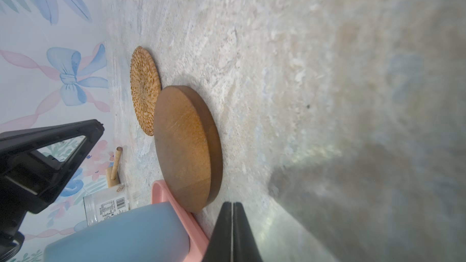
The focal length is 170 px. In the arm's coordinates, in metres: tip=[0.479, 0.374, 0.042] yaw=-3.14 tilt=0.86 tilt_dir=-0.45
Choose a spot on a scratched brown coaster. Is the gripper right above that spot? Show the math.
Scratched brown coaster: at (145, 80)
Going straight down, the gripper lands at: (253, 195)
Gap right in the picture: about -0.163 m
Gap up in the picture: about 0.073 m
Picture right, in the arm's axes = (cos(yaw), sin(yaw)) = (cos(-3.14), sin(-3.14)) = (-1.000, -0.002)
Picture up, in the arm's axes = (-sin(yaw), cos(yaw)) = (0.002, -1.000)
Move = gap right * picture right + gap up * picture up = -0.163 * (-1.000, -0.002) + 0.073 * (0.002, -1.000) = (0.163, -0.073) m
Goal = tip + move = (0.479, 0.374) + (0.163, -0.073) = (0.642, 0.301) m
Length of the move = sqrt(0.163^2 + (-0.073)^2) = 0.179 m
Lined up (within 0.02 m)? 0.179 >= 0.02, so no
